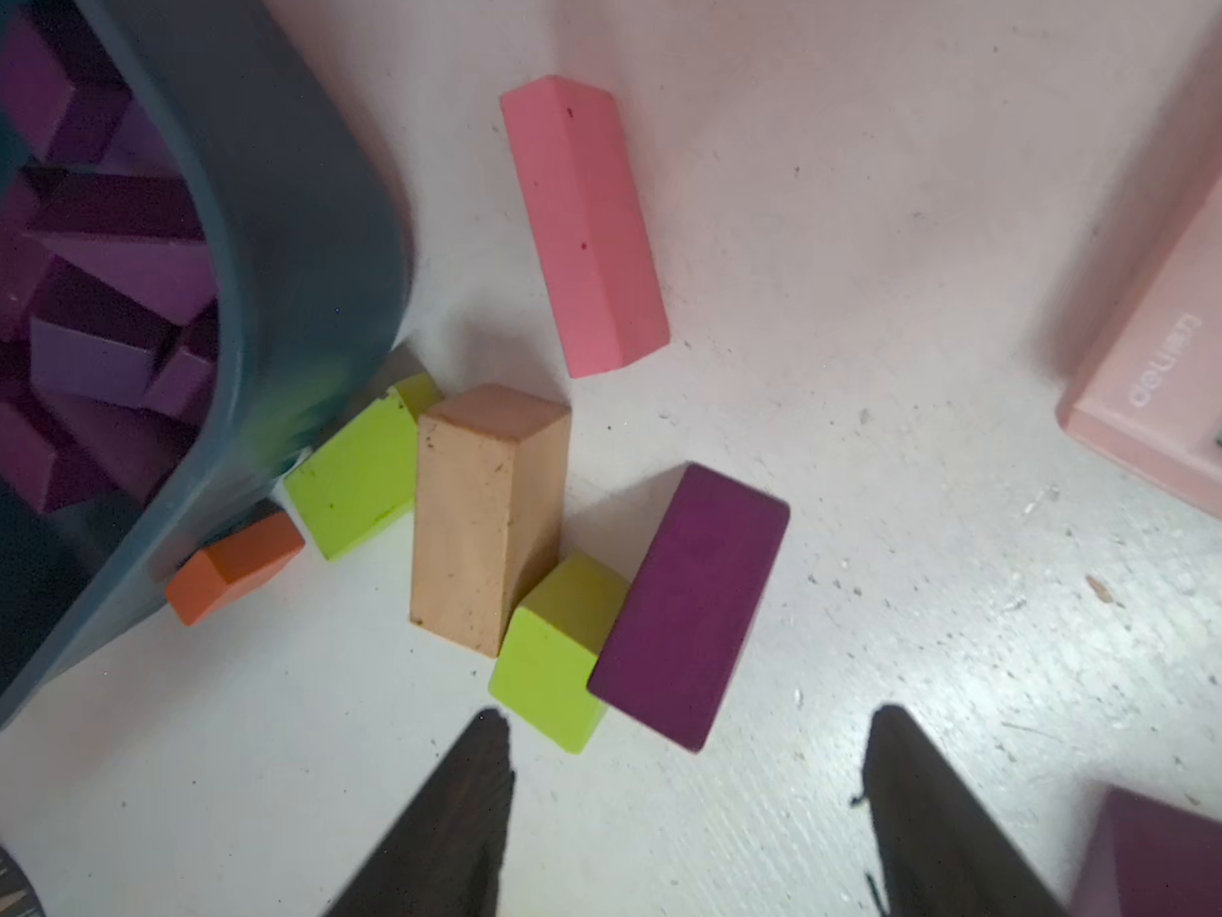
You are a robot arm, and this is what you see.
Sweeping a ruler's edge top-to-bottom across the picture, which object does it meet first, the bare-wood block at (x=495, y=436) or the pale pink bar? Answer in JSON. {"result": "the pale pink bar"}
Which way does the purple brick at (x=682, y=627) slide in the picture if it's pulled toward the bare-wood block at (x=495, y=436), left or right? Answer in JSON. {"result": "left"}
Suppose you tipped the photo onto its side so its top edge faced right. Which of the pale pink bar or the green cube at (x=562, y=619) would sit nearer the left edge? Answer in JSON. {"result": "the green cube"}
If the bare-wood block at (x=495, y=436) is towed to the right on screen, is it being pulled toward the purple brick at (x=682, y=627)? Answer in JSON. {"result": "yes"}
